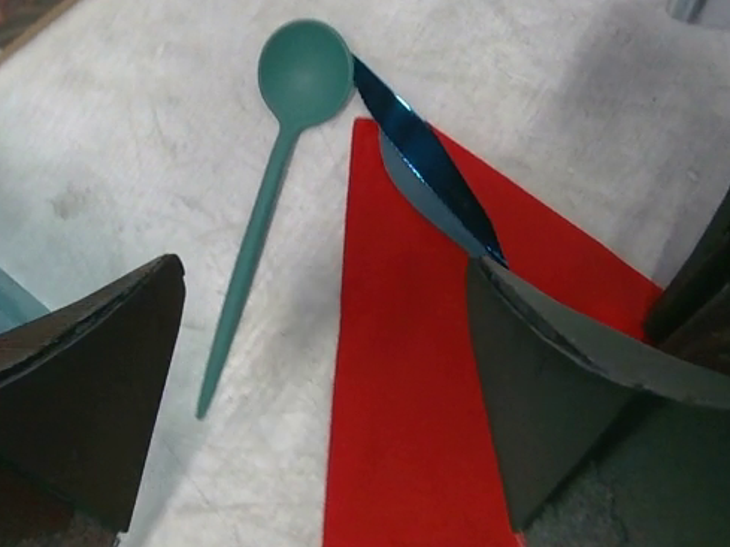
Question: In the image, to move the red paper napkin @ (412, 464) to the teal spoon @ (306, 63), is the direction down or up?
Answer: up

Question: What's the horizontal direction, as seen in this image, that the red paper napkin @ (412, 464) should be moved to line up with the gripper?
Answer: left

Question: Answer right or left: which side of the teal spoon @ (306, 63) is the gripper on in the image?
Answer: right

